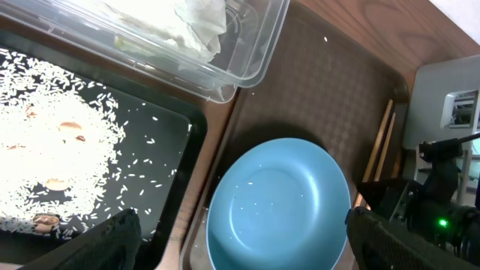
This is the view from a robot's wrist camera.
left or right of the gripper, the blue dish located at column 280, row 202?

right

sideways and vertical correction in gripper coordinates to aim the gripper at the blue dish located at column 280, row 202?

right by 0.055m, then down by 0.161m

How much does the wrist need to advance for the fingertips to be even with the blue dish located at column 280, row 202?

0.192m

